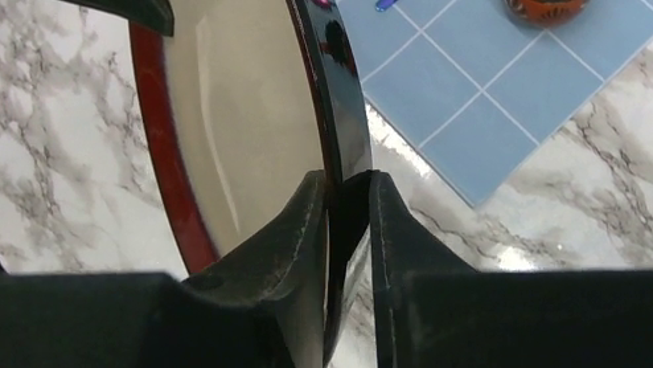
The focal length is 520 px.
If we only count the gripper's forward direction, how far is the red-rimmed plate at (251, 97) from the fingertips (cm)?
6.7cm
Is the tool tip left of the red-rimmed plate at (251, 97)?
No
